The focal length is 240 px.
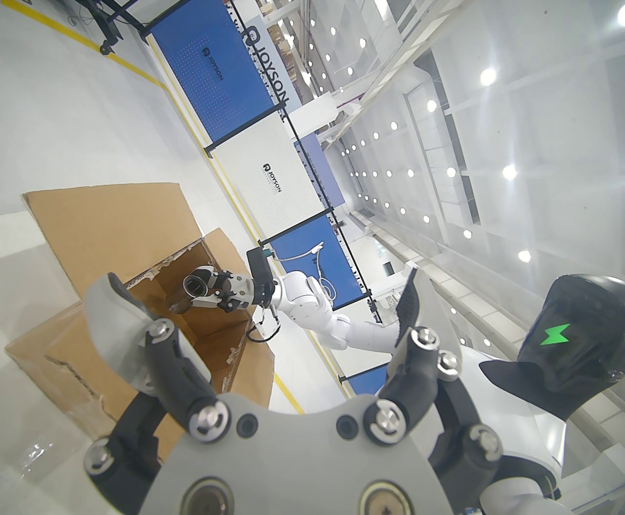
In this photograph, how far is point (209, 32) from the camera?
254.8 centimetres

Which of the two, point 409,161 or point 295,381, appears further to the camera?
point 409,161

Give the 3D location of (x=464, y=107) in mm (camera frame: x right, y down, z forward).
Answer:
(3032, -2836, 4064)

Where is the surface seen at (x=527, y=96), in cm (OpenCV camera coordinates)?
(336.1, -242.2, 308.9)

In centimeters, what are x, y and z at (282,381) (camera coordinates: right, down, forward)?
(-16.8, 123.7, 239.7)

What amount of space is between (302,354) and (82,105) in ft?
10.494

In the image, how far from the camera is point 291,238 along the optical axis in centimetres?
328.8

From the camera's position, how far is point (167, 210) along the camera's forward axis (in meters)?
0.403

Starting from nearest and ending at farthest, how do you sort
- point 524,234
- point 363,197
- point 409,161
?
point 524,234 < point 409,161 < point 363,197

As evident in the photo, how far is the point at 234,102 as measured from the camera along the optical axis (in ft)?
9.152

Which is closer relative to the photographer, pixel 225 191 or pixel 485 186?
pixel 225 191

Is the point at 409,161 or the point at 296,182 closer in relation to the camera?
the point at 296,182

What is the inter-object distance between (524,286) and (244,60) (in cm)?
619.0

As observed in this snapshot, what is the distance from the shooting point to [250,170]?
9.904ft

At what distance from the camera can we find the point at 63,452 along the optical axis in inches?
9.96

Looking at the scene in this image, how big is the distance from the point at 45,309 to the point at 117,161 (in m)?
1.595

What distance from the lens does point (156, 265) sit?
34.5 centimetres

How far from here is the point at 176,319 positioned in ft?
1.791

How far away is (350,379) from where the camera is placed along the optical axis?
383.1 centimetres

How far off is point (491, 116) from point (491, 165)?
83.8 cm

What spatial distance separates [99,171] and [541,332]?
6.448 feet

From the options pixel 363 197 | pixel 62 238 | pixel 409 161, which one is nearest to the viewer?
pixel 62 238

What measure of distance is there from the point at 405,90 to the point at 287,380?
6095 millimetres
